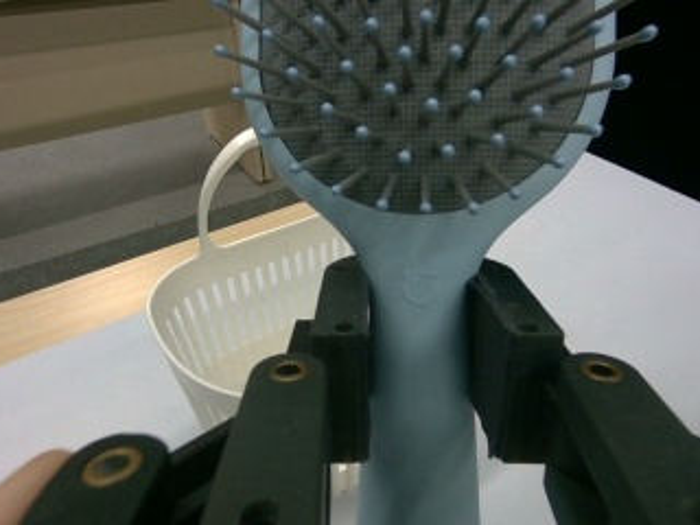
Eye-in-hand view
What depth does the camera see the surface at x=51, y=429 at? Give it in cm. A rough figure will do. 28 centimeters
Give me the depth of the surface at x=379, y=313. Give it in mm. 92 millimeters
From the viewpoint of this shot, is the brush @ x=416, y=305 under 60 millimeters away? No
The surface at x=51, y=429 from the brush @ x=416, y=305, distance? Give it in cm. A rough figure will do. 28 centimeters
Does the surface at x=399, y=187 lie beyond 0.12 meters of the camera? No
